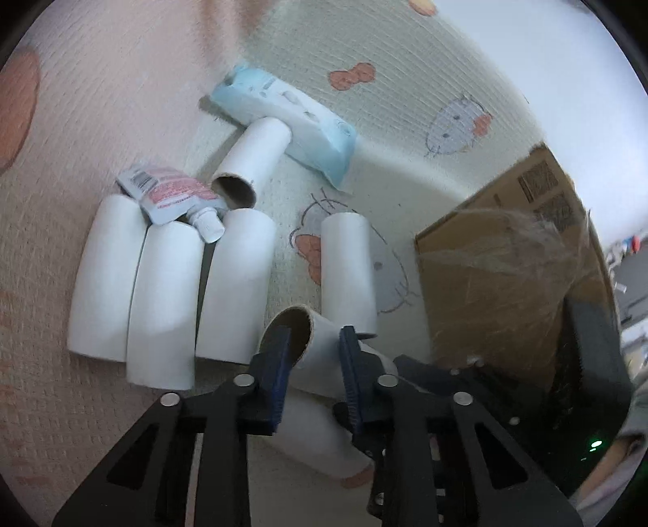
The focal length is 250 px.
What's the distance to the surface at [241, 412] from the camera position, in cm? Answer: 6.5 cm
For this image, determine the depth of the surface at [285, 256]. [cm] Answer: 21.7 cm
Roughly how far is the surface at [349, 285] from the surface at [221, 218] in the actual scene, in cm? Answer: 11.0 cm
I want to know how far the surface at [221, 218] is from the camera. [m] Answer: 0.174 m
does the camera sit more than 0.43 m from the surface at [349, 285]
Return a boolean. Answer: false
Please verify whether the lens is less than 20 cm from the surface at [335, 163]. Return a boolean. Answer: false
